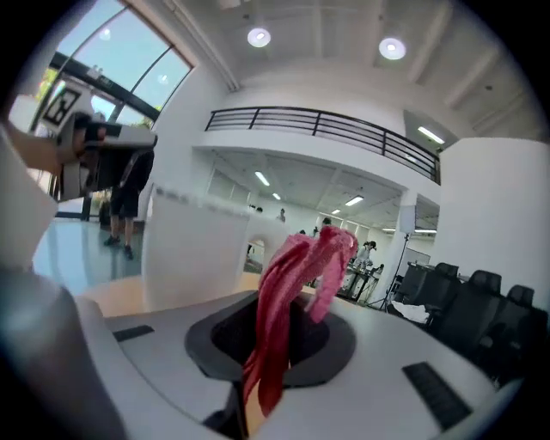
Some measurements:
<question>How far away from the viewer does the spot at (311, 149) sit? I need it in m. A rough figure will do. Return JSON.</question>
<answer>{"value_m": 2.30}</answer>
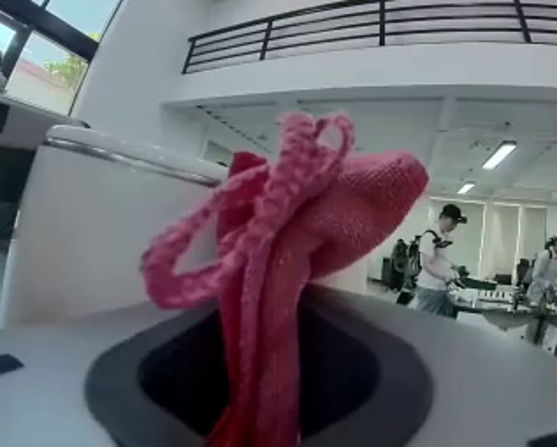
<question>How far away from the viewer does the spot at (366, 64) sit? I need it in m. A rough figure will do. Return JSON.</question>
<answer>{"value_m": 2.29}</answer>
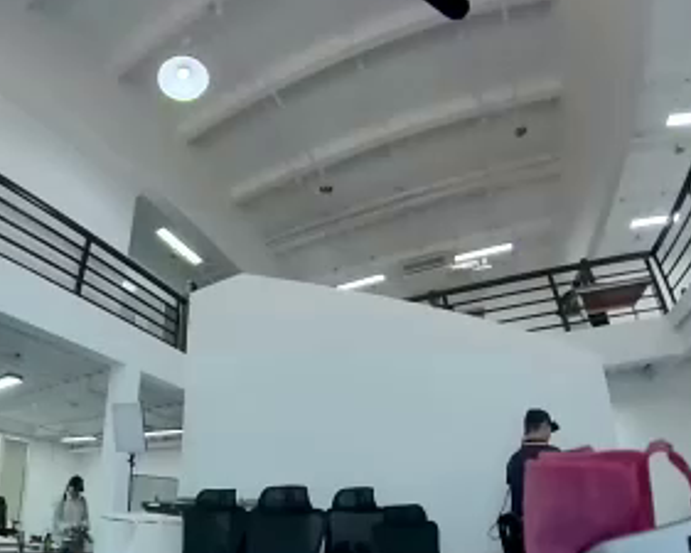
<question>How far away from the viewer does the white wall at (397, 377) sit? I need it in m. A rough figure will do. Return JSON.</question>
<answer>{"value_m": 3.56}</answer>
